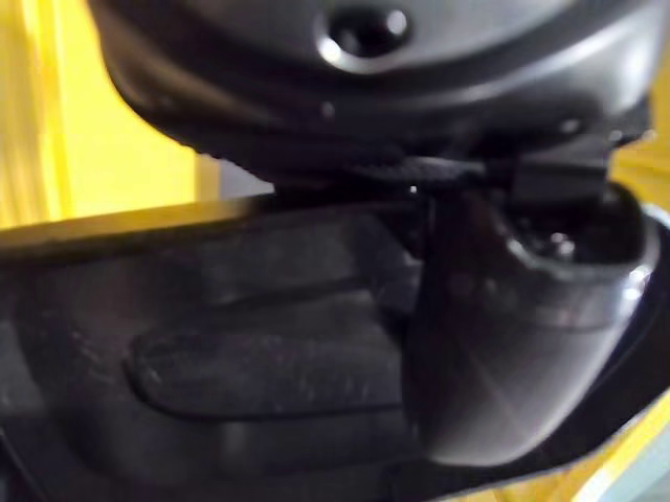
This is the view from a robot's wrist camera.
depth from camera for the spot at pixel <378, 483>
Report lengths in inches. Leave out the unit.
5.0
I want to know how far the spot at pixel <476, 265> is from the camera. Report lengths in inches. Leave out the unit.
2.2
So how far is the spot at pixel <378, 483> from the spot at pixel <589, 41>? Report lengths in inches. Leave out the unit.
5.8
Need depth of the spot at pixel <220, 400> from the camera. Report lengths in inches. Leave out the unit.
4.2
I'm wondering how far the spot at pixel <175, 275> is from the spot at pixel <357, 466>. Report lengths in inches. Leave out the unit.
4.0
